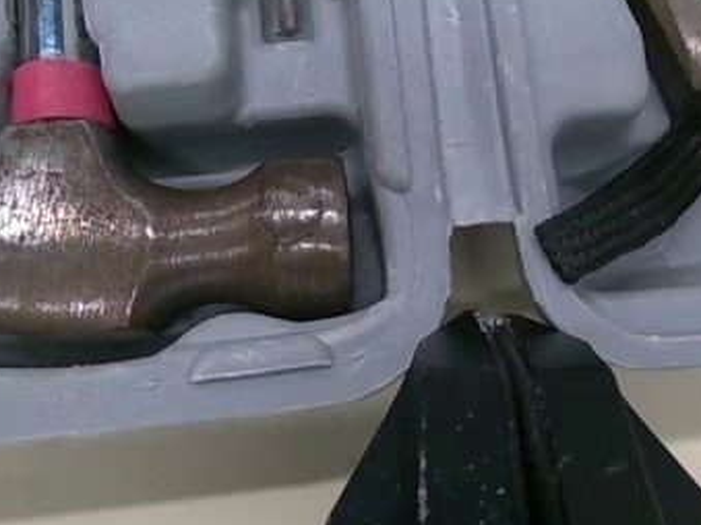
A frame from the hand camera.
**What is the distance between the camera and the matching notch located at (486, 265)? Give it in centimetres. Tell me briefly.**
From the viewpoint of this photo, the matching notch located at (486, 265) is 10.4 centimetres away.

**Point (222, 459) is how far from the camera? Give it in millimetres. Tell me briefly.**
From where the picture was taken, point (222, 459) is about 118 millimetres away.

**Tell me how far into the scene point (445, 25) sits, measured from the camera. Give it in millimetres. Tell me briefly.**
From the viewpoint of this photo, point (445, 25) is 103 millimetres away.

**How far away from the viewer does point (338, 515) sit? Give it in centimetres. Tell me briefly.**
The z-distance from the camera to point (338, 515) is 6.7 centimetres.

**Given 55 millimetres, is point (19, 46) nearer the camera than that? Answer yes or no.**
no

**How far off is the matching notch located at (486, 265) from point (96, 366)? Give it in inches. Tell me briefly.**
The Euclidean distance from point (96, 366) to the matching notch located at (486, 265) measures 2.0 inches.

